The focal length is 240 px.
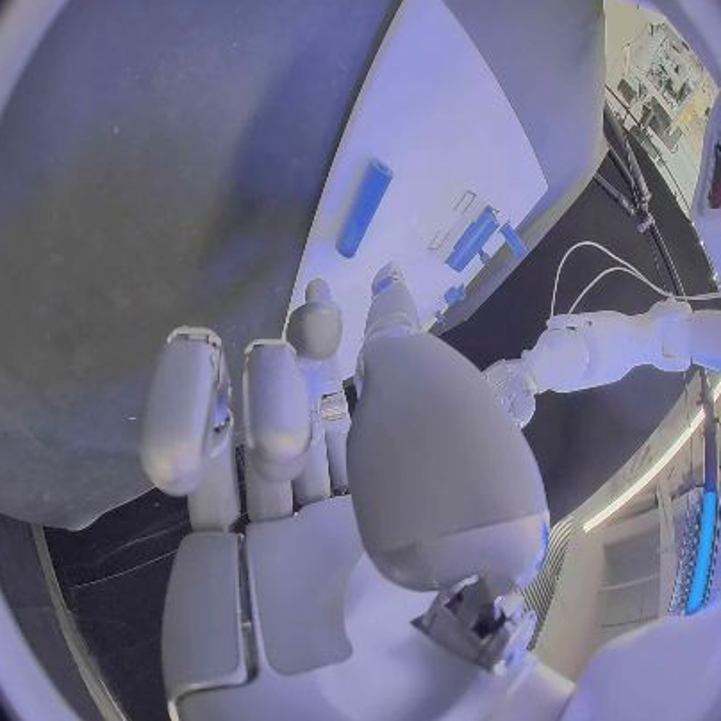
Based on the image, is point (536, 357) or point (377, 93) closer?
point (377, 93)

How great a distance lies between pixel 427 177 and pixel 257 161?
0.113m

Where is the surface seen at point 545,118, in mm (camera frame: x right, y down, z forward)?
(181, -191, 146)

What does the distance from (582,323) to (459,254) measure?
12.56 inches

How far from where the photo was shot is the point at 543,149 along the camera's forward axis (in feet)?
0.615

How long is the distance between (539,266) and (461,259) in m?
0.674

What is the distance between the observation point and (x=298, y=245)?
140mm

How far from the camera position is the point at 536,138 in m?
0.165

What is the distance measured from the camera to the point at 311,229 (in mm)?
131

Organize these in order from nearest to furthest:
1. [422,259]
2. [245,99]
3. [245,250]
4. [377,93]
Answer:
[245,99]
[377,93]
[245,250]
[422,259]

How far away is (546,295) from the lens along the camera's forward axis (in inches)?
25.72

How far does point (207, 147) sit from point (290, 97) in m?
0.035

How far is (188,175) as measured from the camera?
0.070 meters

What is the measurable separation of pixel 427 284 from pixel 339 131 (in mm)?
227

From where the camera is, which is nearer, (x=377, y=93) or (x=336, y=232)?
(x=377, y=93)

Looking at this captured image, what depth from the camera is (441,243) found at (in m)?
0.210

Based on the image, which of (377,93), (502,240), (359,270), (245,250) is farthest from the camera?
(502,240)

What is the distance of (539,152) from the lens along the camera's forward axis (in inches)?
7.44

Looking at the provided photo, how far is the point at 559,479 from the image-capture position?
0.900 meters

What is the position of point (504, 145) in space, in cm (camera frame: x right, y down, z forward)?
(12.5, -15.1, 15.5)

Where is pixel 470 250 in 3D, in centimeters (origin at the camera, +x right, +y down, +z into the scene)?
(11.0, -8.8, 21.6)
